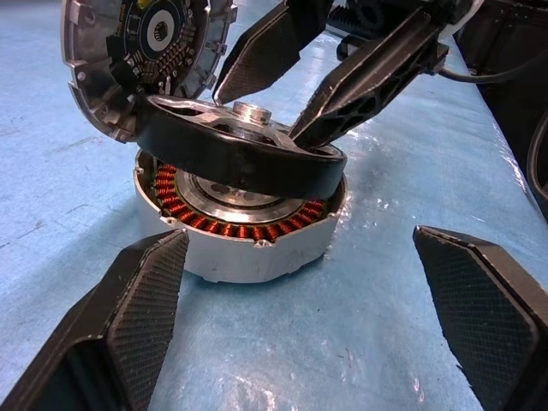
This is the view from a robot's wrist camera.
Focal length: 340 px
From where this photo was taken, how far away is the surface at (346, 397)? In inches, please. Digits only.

4.4

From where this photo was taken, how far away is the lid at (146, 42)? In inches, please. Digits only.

4.4

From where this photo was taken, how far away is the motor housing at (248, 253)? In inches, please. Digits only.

4.8

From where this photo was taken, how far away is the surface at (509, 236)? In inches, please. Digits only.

7.8

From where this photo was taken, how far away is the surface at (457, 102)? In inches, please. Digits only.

15.6

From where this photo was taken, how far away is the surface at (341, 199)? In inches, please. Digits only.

5.9

